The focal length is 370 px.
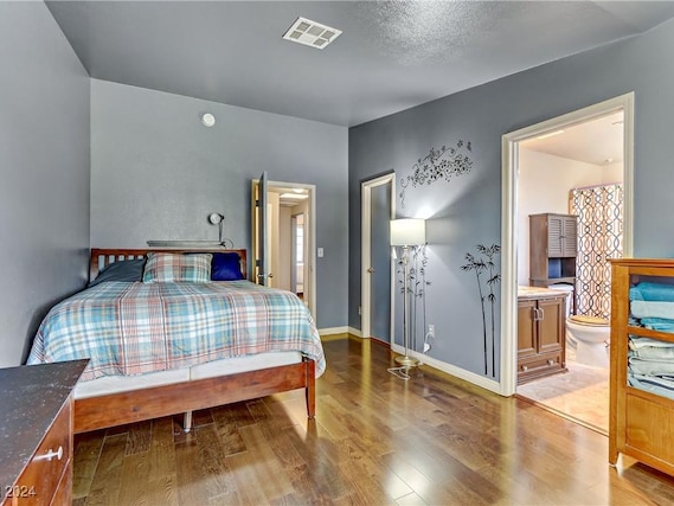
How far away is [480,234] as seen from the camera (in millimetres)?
3147

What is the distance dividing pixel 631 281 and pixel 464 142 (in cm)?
184

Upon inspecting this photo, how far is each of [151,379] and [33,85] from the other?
1.87 meters

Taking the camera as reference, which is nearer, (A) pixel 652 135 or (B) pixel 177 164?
(A) pixel 652 135

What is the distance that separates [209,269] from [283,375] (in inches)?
60.5

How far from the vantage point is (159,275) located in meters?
3.30

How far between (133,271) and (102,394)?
1610 mm

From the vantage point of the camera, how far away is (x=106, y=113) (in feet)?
11.9

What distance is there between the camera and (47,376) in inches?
41.9

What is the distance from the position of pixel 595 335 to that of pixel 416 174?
2.39m

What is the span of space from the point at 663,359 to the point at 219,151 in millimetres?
4149

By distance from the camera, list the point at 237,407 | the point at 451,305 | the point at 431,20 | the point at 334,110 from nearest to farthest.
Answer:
the point at 431,20 < the point at 237,407 < the point at 451,305 < the point at 334,110

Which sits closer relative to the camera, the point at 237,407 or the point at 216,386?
the point at 216,386

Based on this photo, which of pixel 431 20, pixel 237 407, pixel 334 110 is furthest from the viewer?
pixel 334 110

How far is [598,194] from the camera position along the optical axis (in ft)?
15.9

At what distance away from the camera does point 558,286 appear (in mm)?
4749

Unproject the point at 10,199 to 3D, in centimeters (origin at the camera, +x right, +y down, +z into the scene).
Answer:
(-167, -27, 193)

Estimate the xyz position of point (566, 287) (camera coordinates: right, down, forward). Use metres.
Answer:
(3.05, 0.45, 4.76)

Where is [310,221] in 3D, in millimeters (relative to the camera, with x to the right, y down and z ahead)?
(-333, -416, 4779)

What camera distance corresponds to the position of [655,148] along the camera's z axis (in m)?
2.09

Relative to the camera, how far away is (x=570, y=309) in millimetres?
4859

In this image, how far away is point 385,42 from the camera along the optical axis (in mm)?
2615

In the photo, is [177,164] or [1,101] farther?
[177,164]
